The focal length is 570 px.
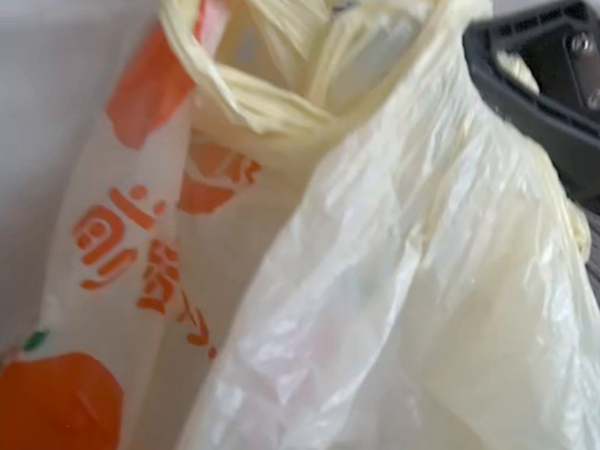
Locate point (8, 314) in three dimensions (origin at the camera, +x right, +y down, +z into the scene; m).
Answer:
(-0.108, 0.032, 0.279)

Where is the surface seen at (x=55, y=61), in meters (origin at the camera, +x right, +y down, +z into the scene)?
(-0.077, -0.052, 0.224)

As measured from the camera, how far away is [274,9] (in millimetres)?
164

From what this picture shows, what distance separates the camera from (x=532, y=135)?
0.177 meters

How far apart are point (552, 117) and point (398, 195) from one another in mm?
76

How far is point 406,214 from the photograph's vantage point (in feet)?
0.443

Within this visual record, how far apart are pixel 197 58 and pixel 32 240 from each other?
13.3 cm

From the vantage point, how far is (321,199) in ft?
0.410

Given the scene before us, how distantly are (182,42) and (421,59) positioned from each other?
0.058 meters

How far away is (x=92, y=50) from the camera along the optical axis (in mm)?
221

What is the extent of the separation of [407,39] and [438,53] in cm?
1.3

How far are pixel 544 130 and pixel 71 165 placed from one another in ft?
0.551

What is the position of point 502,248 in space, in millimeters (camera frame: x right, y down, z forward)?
(51, 6, 138)

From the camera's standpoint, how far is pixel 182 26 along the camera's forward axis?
0.155 m

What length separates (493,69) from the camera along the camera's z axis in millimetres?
164

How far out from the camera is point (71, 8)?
21.5cm

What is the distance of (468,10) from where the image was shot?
16.0 cm
